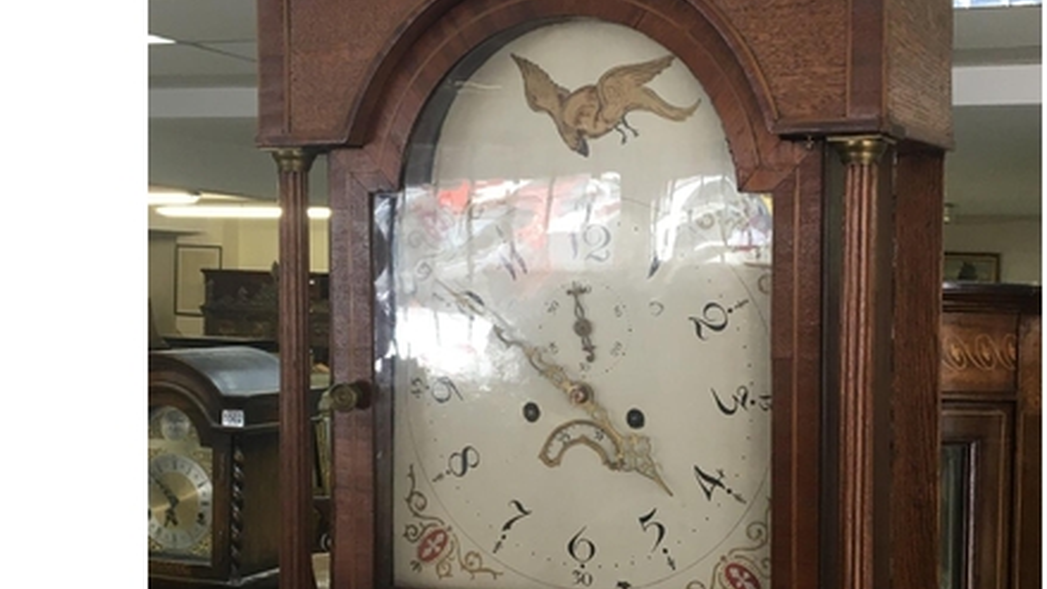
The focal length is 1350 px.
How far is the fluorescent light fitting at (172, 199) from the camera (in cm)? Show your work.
Edges: (146, 198), (198, 198)
Real span ≈ 30.4 cm
Span in the image = 198 − 146 = 52 px
Depth = focal length × real span / span in the image = 1350 × 30.4 / 52 = 789.2 cm
